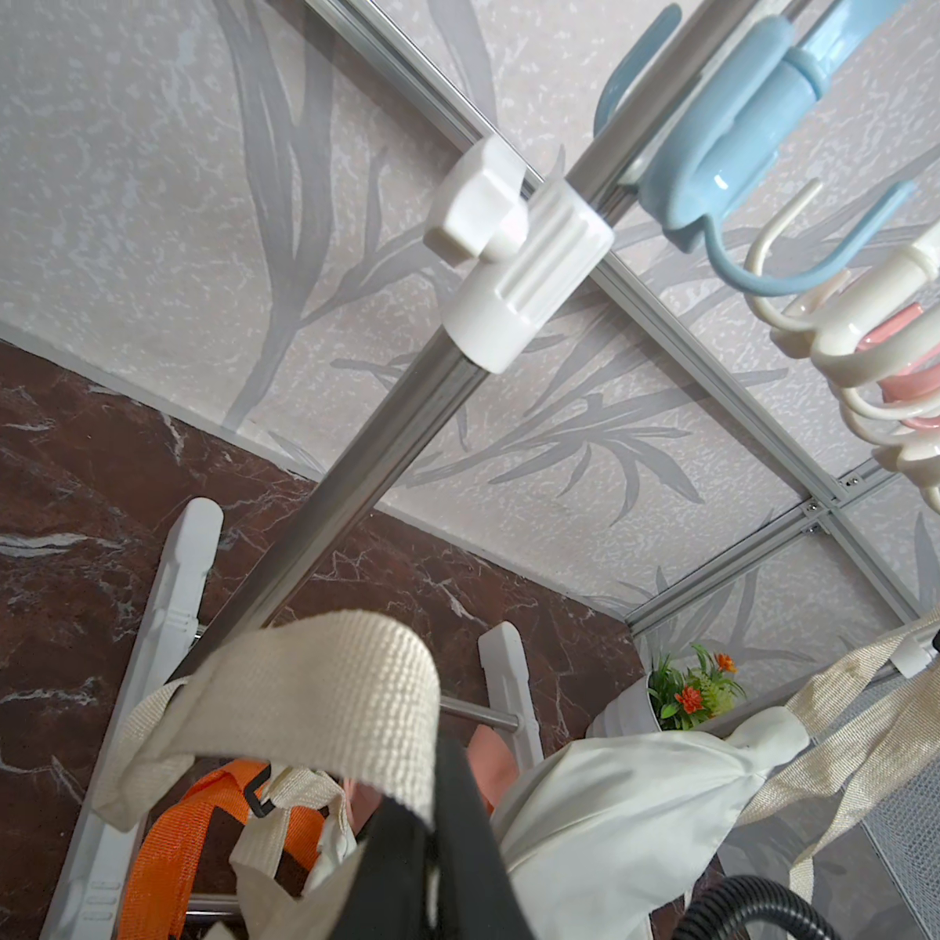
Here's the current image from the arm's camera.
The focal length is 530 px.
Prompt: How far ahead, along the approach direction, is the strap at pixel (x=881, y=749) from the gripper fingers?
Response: Around 15.4 centimetres

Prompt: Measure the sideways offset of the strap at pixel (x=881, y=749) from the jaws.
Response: Right 27.8 centimetres

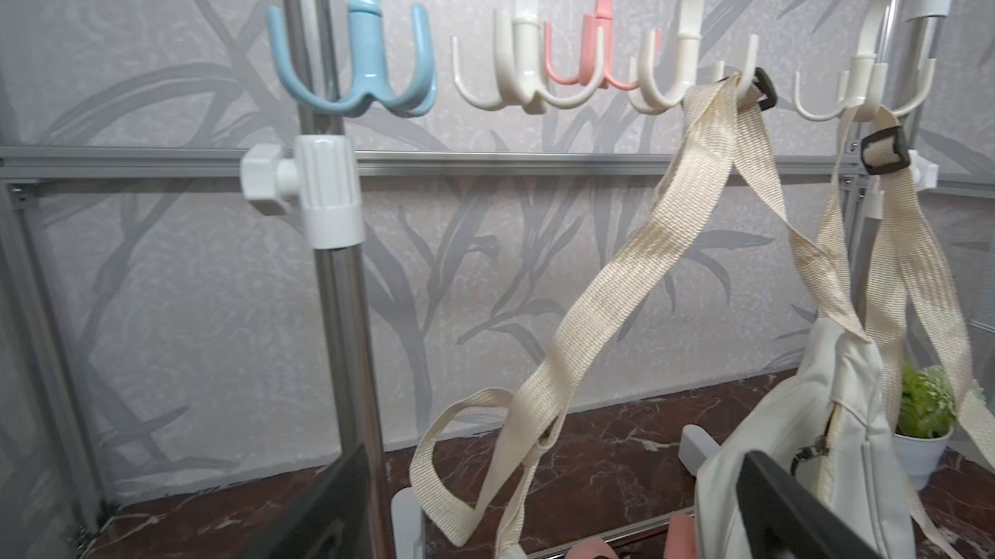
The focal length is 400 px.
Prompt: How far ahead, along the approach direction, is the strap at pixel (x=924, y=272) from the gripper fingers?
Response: Around 17.1 centimetres

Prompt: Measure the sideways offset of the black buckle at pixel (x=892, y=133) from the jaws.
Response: Right 22.7 centimetres

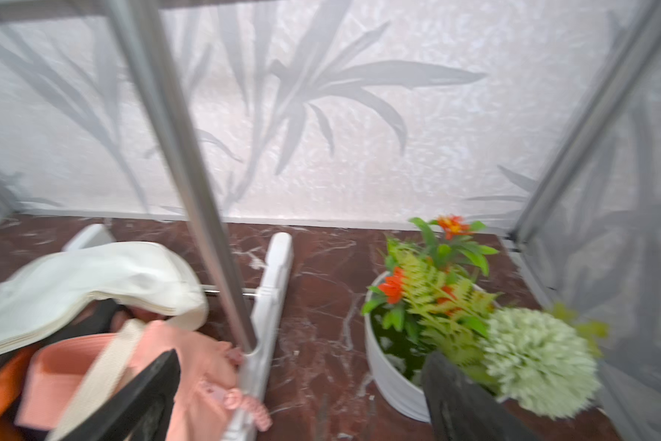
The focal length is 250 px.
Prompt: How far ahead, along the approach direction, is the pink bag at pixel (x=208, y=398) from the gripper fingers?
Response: Around 7.1 centimetres

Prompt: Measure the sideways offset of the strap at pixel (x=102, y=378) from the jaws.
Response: Left 17.5 centimetres

